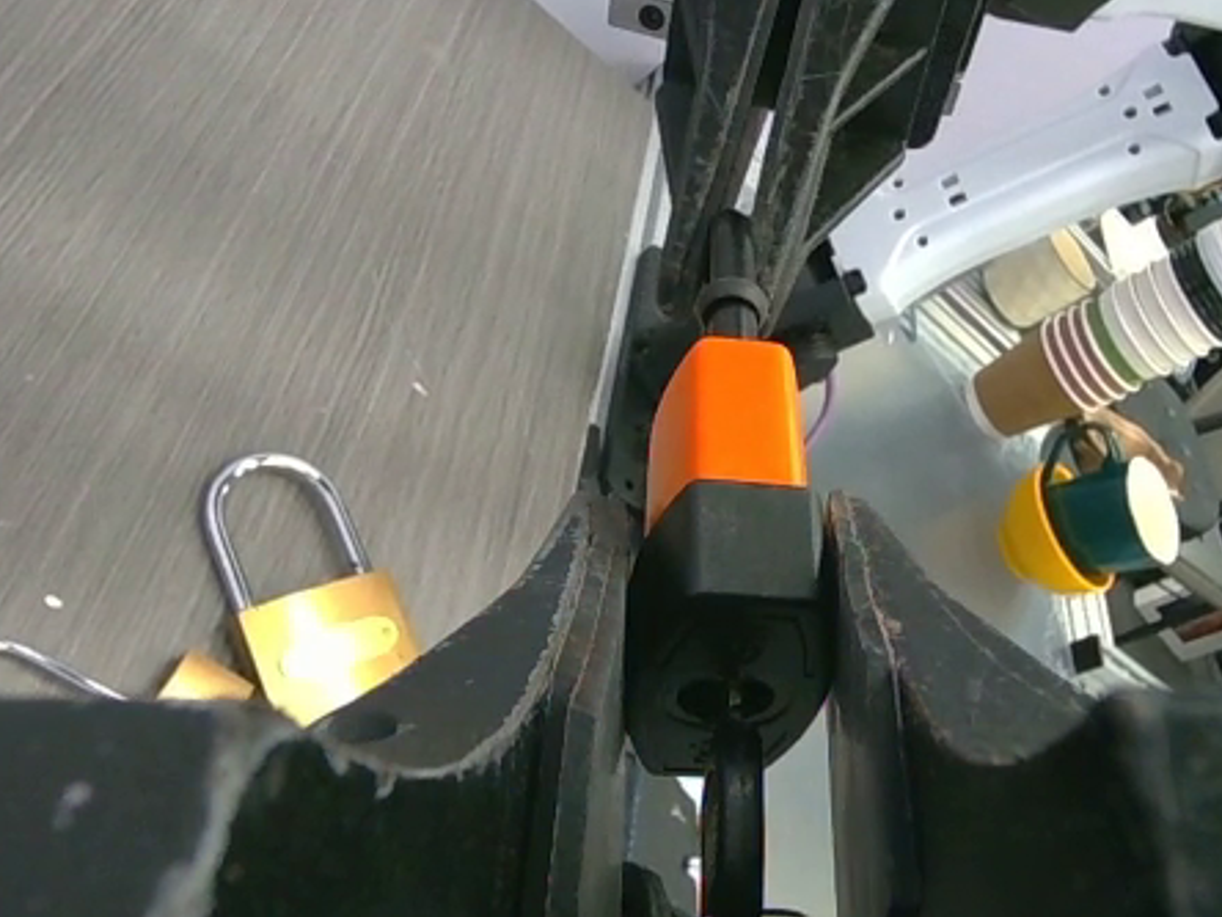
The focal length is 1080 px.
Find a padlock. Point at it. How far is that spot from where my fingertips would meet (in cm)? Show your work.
Where the fingertips would meet: at (729, 507), depth ≈ 14.9 cm
Padlock: at (326, 643), depth ≈ 39.7 cm
Forward = object depth - fingertip depth = 39.7 - 14.9 = 24.8 cm
Right of the fingertips ≈ -15.5 cm
Down from the fingertips ≈ 8.1 cm
Distance = √(forward² + right² + down²) = √(24.8² + (-15.5)² + 8.1²) = 30.3 cm
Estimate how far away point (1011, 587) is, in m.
0.866
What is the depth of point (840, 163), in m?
0.222
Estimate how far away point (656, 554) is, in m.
0.123
